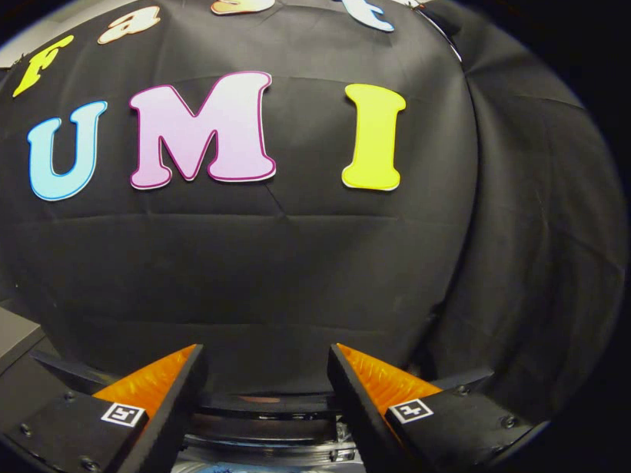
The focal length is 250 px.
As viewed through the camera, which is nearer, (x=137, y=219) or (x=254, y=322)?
(x=137, y=219)

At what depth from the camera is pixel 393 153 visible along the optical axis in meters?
0.604

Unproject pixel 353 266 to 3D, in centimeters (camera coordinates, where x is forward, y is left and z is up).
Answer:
(65.8, -10.3, -9.2)

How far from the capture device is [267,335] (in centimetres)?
65.7

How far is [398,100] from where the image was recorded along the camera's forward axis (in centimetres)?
56.7

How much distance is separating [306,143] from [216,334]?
2.107ft

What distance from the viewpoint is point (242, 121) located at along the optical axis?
0.501 metres

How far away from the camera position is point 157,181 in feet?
1.608

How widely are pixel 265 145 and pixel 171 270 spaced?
0.430m

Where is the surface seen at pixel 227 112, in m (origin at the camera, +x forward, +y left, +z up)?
(0.486, 0.190, 0.341)

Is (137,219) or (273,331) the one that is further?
(273,331)

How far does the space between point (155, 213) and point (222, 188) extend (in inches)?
7.21

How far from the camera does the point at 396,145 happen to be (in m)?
0.599

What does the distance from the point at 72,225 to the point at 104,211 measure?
14.1cm

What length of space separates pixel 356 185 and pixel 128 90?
2.236 feet

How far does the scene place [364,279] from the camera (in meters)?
0.677

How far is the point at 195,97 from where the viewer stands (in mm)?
455

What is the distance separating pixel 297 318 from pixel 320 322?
71 millimetres

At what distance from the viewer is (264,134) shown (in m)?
0.522

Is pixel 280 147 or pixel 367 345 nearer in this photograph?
pixel 280 147

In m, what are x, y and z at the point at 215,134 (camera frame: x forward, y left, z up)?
(0.495, 0.219, 0.277)
